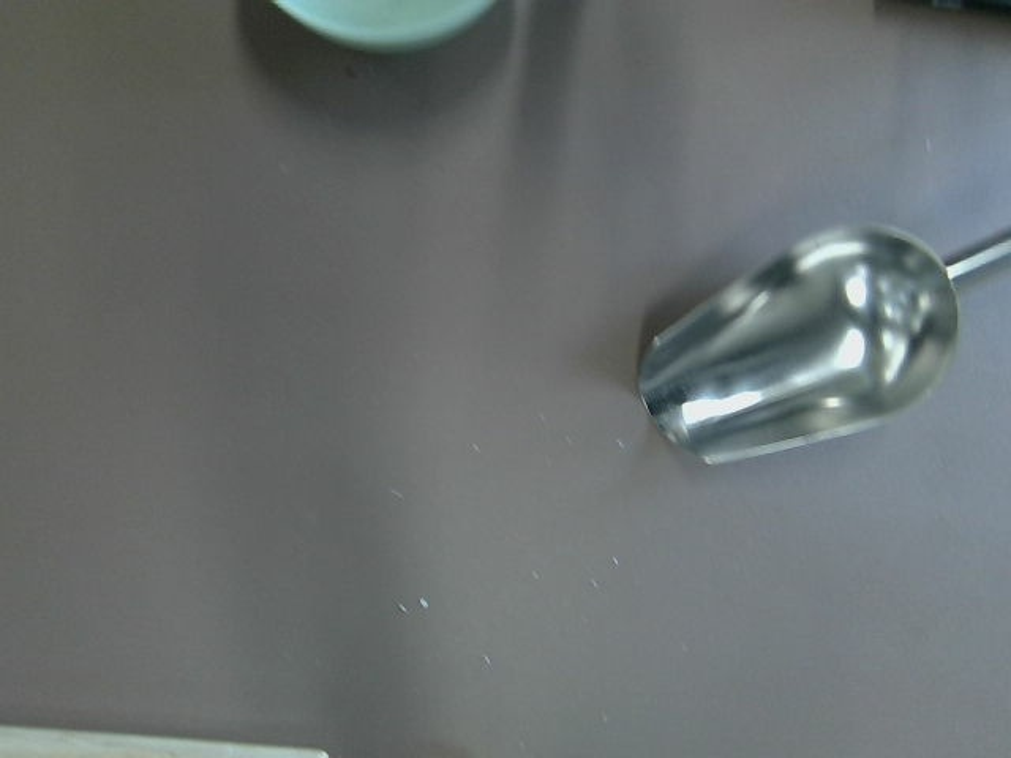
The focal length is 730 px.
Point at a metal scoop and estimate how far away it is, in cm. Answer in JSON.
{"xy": [823, 343], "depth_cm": 35.8}
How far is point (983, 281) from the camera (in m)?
0.391
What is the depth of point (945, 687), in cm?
40.4
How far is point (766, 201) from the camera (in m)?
0.380
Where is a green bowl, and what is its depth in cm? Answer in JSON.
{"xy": [405, 32], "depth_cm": 30.7}
